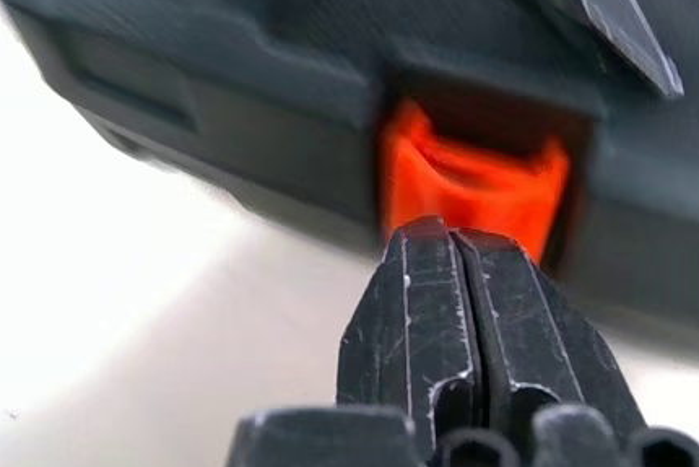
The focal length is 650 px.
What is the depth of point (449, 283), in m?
0.076
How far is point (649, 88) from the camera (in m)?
0.094
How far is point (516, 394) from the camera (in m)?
0.062
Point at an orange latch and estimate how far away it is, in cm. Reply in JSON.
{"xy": [473, 176], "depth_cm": 9.7}
